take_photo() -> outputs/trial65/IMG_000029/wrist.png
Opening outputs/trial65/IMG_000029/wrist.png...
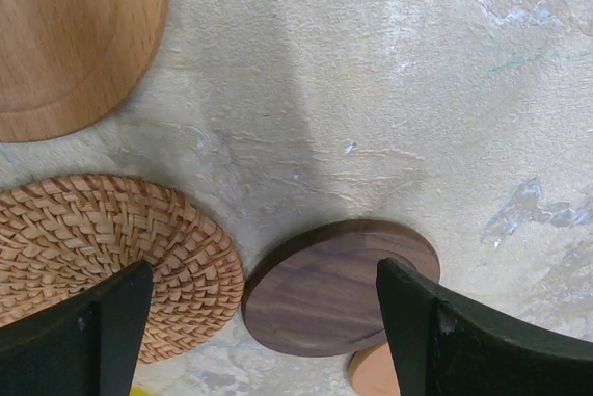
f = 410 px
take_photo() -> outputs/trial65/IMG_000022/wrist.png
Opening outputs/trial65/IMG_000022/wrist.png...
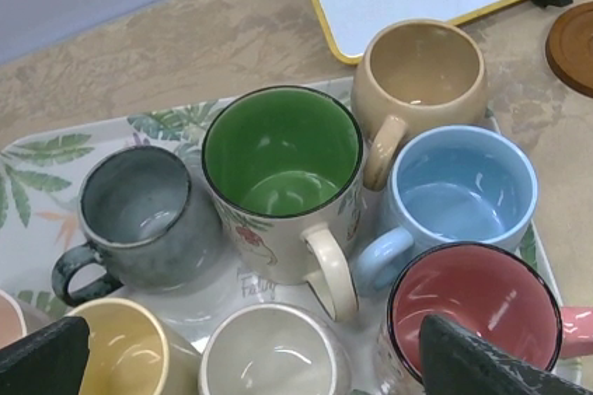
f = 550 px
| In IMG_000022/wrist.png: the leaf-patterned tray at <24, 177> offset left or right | left by 22.6 centimeters |
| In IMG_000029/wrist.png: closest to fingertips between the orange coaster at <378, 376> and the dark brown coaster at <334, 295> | the dark brown coaster |
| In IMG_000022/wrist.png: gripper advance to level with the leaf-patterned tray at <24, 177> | 29.6 centimeters |
